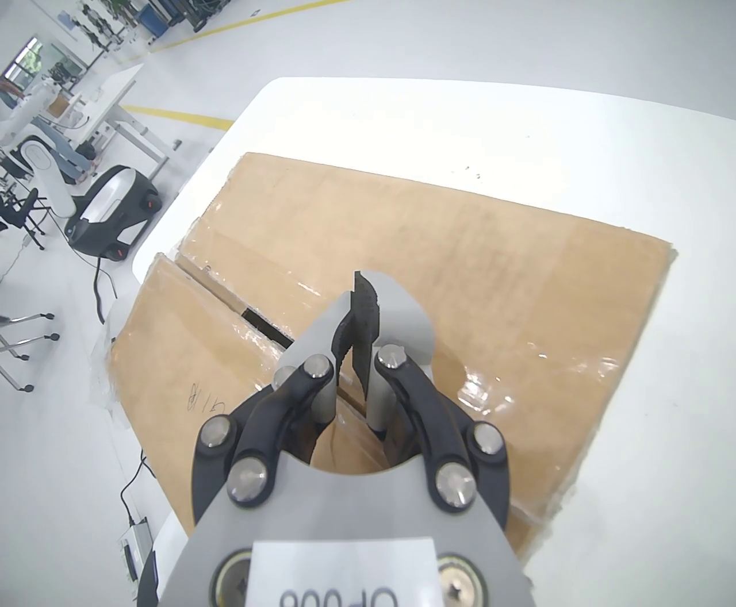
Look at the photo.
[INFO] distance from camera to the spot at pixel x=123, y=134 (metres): 2.00
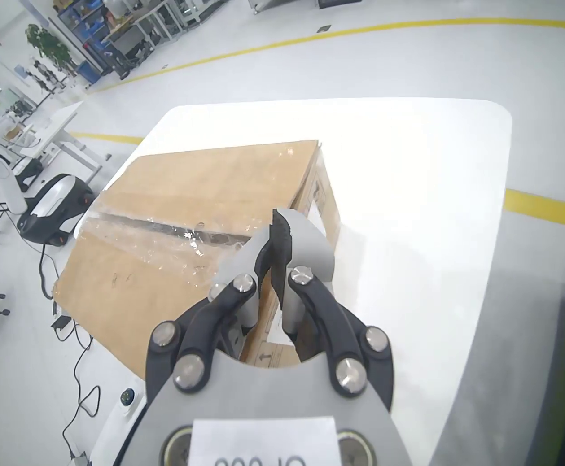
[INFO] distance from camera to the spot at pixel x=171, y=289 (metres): 0.18
